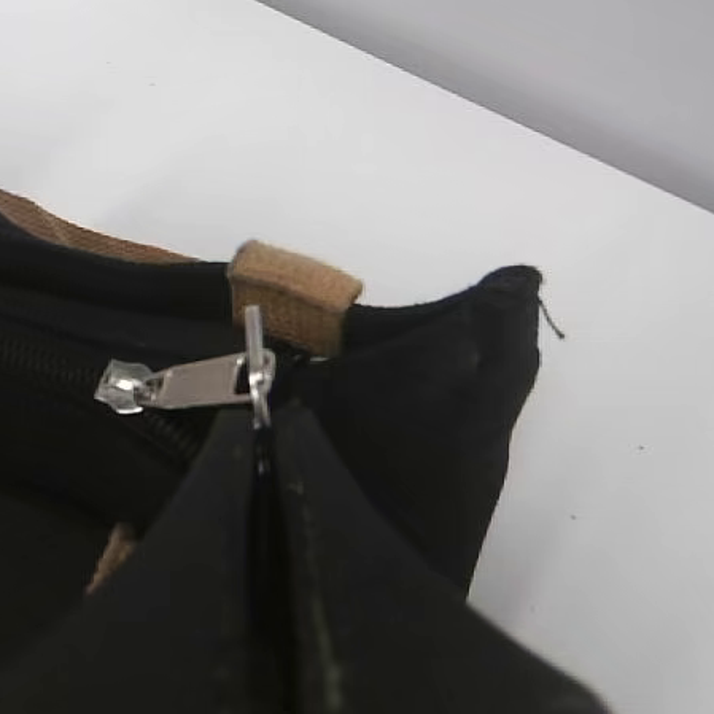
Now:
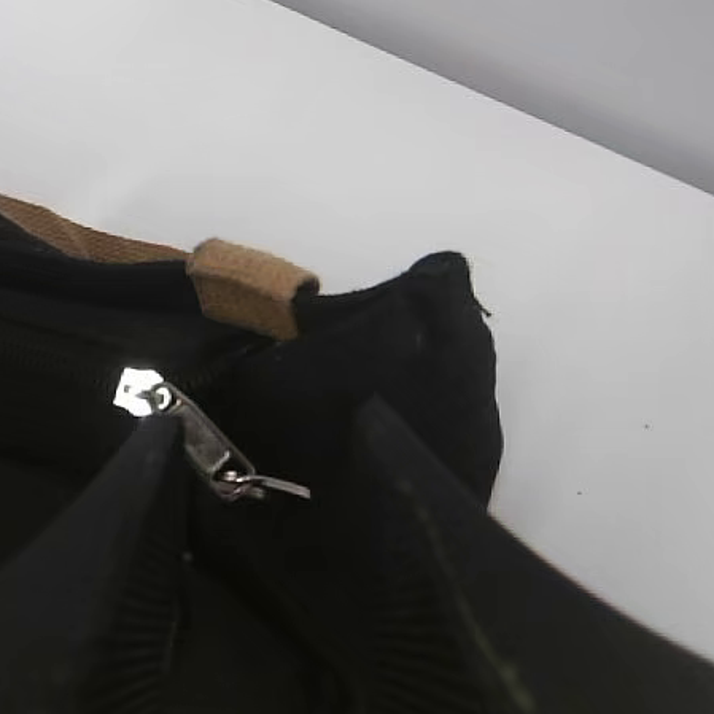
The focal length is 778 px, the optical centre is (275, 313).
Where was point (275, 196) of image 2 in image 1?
[274, 197]
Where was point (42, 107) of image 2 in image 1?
[29, 98]
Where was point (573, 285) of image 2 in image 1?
[582, 297]
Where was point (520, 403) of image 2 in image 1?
[528, 418]
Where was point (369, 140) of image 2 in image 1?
[372, 142]
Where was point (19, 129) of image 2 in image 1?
[5, 121]
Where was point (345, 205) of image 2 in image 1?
[347, 209]
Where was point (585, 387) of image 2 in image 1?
[596, 403]
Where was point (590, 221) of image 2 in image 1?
[600, 232]
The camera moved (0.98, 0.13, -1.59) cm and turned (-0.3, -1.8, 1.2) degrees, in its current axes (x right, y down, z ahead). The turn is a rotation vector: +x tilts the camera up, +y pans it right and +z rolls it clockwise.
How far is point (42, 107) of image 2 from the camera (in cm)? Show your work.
Match in image 1: (29, 98)
Lens distortion: small
With the camera's turn undone = (29, 98) rotated by (0.3, 1.8, -1.2) degrees = (51, 101)
Shift in x = 51 - 42 = 9 px, too small to triangulate
Depth: about 43.4 cm
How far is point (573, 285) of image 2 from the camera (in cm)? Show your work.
Match in image 1: (582, 297)
Lens distortion: small
With the camera's turn undone = (582, 297) rotated by (0.3, 1.8, -1.2) degrees = (610, 286)
Shift in x = 610 - 573 = 37 px
Pixels from centre = 610 - 275 = 335 px
Depth = (focal length * move right - pixels from centre * move ahead) / shift = (778 * 0.98 - 335 * (-1.59)) / 37 = (762.44 - (-532.65)) / 37 = 1295.09 / 37 = 35.0 cm
